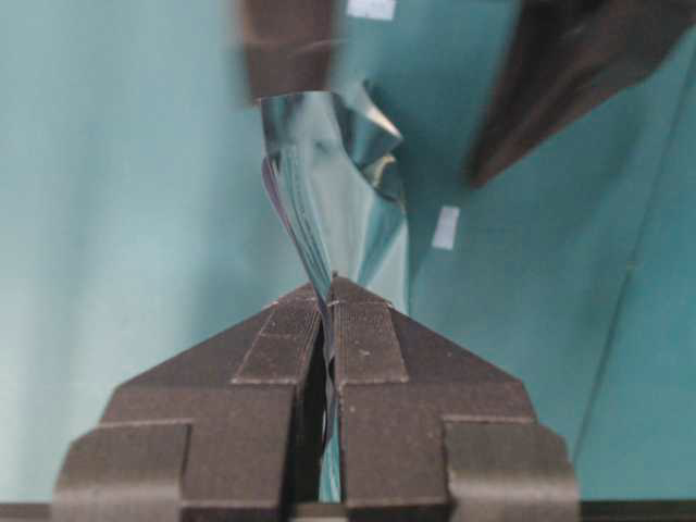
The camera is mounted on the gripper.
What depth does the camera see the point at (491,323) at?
About 317 mm.
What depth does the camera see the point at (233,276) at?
About 299 mm.
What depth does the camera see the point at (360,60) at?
About 278 mm.
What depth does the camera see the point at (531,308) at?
About 317 mm.
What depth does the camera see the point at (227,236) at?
About 293 mm.
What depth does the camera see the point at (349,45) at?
About 276 mm.
